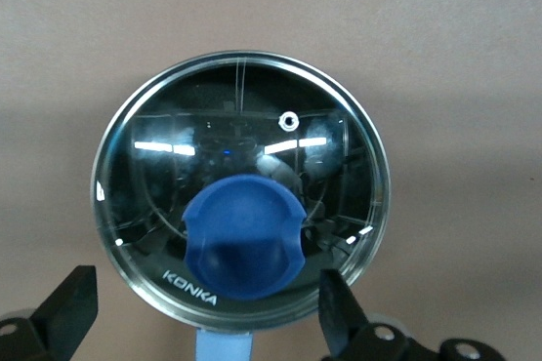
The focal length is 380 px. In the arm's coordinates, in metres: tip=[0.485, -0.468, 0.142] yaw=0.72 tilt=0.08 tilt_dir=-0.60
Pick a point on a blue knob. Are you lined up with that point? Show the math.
Blue knob: pixel (244, 238)
Where the gripper would land: (209, 278)
Offset right in the picture ~ 0.017 m
Offset up in the picture ~ 0.016 m
Picture right, in the arm's axes = (cos(yaw), sin(yaw)) = (cos(0.72), sin(0.72)) = (0.752, 0.659)
Picture up, in the arm's axes = (-sin(yaw), cos(yaw)) = (-0.659, 0.752)
Move = offset right * picture right + offset up * picture up = 0.017 * (0.752, 0.659) + 0.016 * (-0.659, 0.752) = (0.002, 0.023) m
Goal = tip + move = (0.485, -0.468) + (0.002, 0.023) = (0.487, -0.445) m
Distance to move = sqrt(0.002**2 + 0.023**2) = 0.023 m
Lined up (within 0.02 m)? 0.023 >= 0.02, so no
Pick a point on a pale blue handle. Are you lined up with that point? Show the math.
Pale blue handle: pixel (227, 357)
Where the gripper would land: (209, 278)
Offset right in the picture ~ 0.006 m
Offset up in the picture ~ -0.085 m
Picture right, in the arm's axes = (cos(yaw), sin(yaw)) = (cos(0.72), sin(0.72)) = (0.752, 0.659)
Picture up, in the arm's axes = (-sin(yaw), cos(yaw)) = (-0.659, 0.752)
Move = offset right * picture right + offset up * picture up = 0.006 * (0.752, 0.659) + (-0.085) * (-0.659, 0.752) = (0.061, -0.060) m
Goal = tip + move = (0.485, -0.468) + (0.061, -0.060) = (0.546, -0.528) m
Distance to move = sqrt(0.061**2 + (-0.060)**2) = 0.086 m
Lined up (within 0.02 m)? 0.086 >= 0.02, so no
